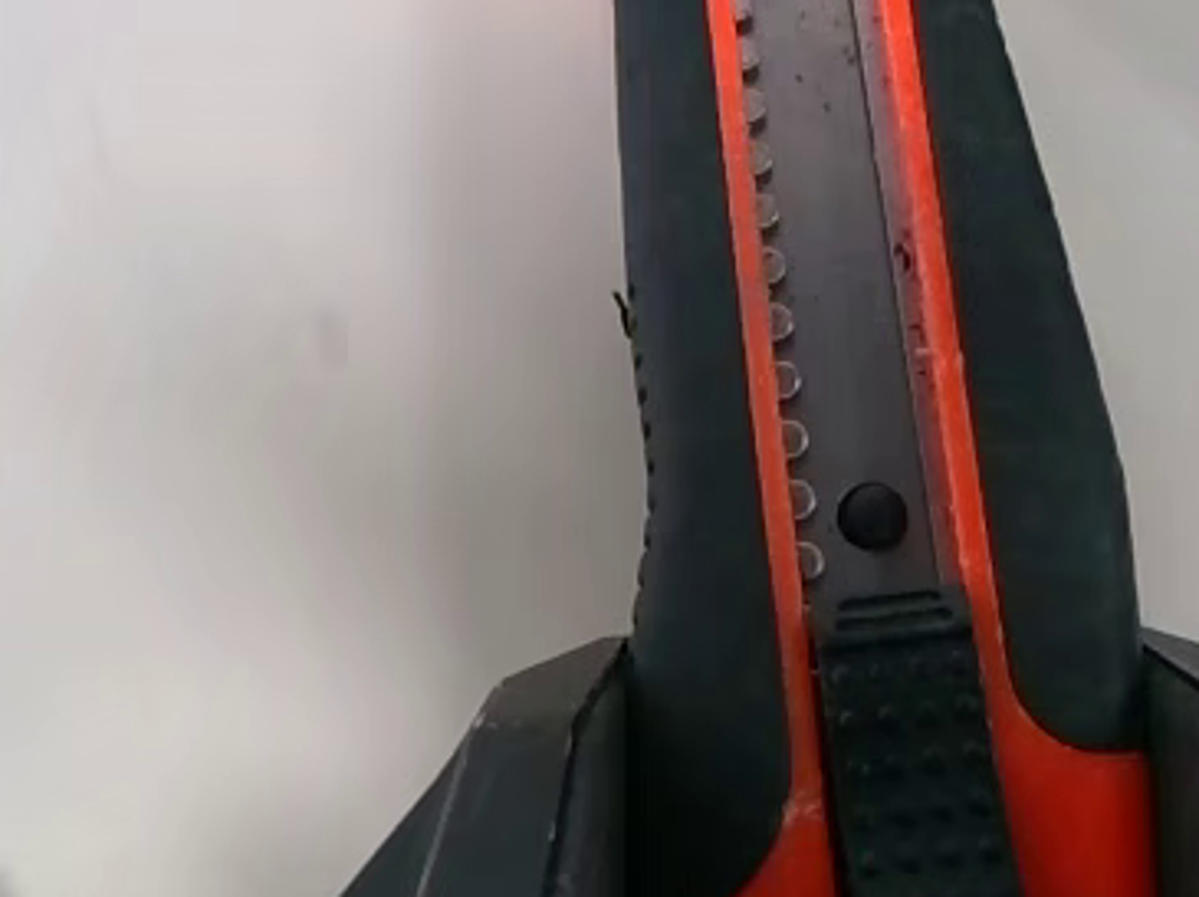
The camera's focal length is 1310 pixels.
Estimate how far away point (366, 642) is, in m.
0.11
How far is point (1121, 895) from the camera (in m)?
0.08
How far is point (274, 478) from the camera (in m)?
0.11
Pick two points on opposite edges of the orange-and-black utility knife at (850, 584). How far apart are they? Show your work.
Real size ≈ 3.4 cm
Endpoints: (640, 585), (1130, 583)
Size in pixels = √((1130 - 640)² + (585 - 583)²) = 490 px
